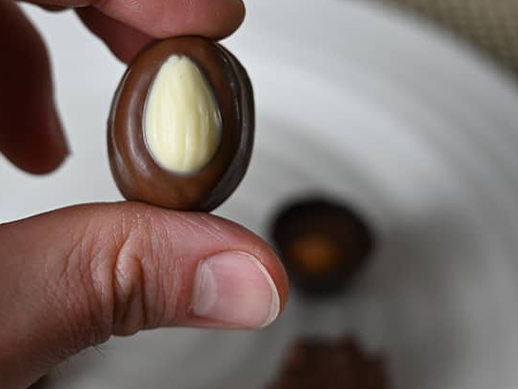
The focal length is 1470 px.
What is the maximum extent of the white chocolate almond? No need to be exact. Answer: 2 centimeters
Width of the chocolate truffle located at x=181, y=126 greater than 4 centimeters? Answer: no
